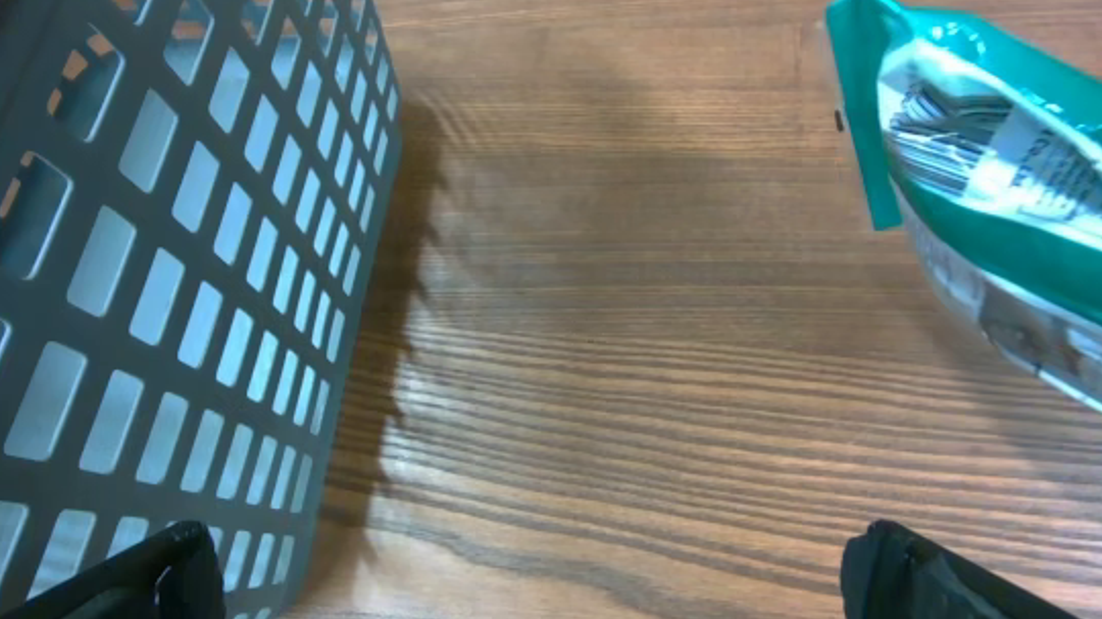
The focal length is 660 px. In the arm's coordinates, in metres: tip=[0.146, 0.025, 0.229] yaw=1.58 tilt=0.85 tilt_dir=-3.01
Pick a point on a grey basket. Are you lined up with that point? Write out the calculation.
Grey basket: pixel (143, 133)
Going straight down, the gripper lands at: (608, 580)
Error right in the image ≈ -0.113 m
Error up in the image ≈ 0.108 m
Image right, in the arm's axes = (cos(yaw), sin(yaw)) = (cos(1.58), sin(1.58)) = (-0.009, 1.000)
Image up, in the arm's axes = (-sin(yaw), cos(yaw)) = (-1.000, -0.009)
Move = error right × image right + error up × image up = -0.113 × (-0.009, 1.000) + 0.108 × (-1.000, -0.009) = (-0.107, -0.114) m
New position = tip + move = (0.146, 0.025) + (-0.107, -0.114) = (0.039, -0.089) m
Distance to move = √((-0.107)² + (-0.114)²) = 0.156 m
Lined up (within 0.02 m)? 0.156 ≥ 0.02, so no
